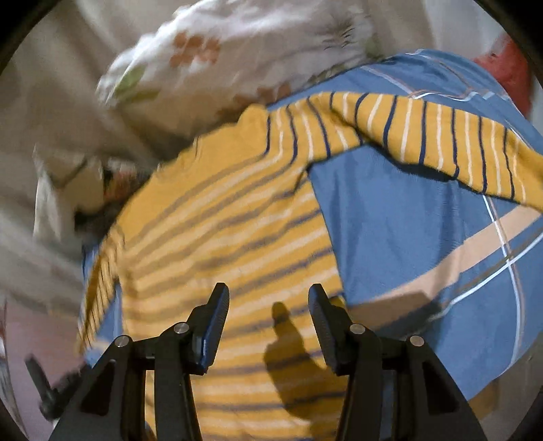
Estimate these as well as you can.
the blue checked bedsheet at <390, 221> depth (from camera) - 16.8 cm
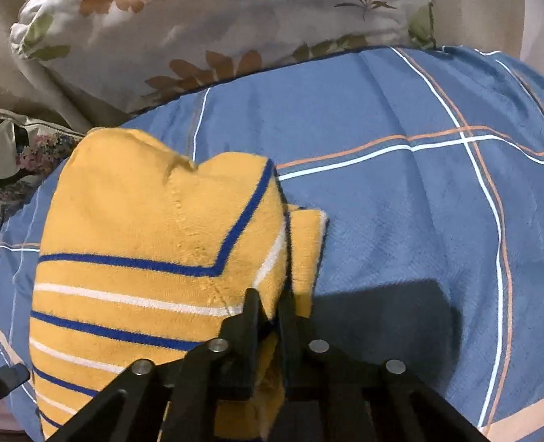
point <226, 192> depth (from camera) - 12.9 cm
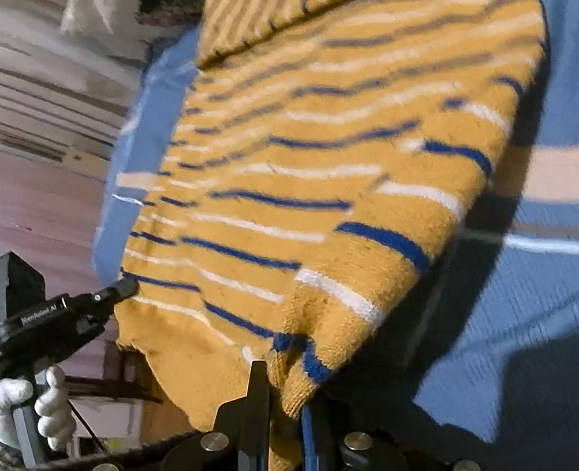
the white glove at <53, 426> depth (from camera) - 21.6 cm
